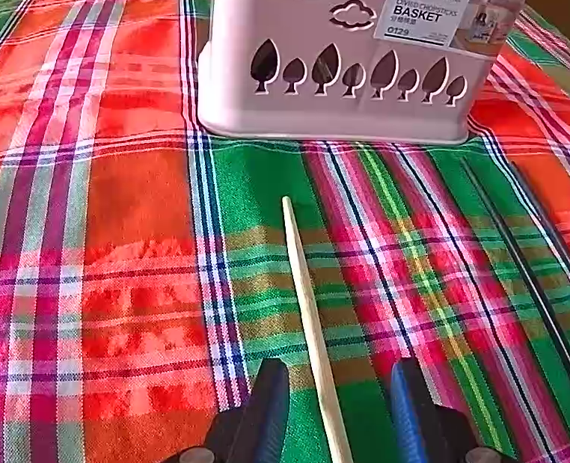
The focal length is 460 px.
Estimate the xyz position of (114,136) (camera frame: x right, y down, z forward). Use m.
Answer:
(-0.078, -0.043, 0.195)

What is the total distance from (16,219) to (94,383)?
0.08 metres

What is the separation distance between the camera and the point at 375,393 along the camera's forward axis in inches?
5.39

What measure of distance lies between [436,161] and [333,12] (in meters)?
0.09

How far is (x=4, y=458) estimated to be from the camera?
0.10 metres

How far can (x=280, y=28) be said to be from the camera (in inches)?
7.00

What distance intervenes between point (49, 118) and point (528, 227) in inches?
9.38

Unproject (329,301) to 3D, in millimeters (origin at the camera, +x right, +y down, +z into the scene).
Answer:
(15, 24, 158)

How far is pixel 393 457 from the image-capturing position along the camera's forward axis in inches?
4.85

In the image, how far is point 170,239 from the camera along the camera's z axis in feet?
0.54

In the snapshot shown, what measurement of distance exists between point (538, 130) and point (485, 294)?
14.8cm

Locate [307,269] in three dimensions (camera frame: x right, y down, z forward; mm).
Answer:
(8, 14, 164)

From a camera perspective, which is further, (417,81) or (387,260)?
(417,81)

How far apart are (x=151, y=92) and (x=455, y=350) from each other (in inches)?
7.32

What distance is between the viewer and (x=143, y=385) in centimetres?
12.9

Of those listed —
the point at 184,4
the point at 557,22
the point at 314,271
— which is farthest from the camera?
the point at 557,22

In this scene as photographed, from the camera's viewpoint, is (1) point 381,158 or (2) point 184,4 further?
(2) point 184,4

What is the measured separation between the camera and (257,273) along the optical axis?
16.1 centimetres

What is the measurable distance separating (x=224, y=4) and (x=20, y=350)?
0.487ft

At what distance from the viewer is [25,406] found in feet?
0.38

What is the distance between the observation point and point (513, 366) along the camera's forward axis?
147mm

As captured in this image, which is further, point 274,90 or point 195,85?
point 195,85

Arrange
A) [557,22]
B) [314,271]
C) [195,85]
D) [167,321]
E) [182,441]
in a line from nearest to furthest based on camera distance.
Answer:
[182,441], [167,321], [314,271], [195,85], [557,22]
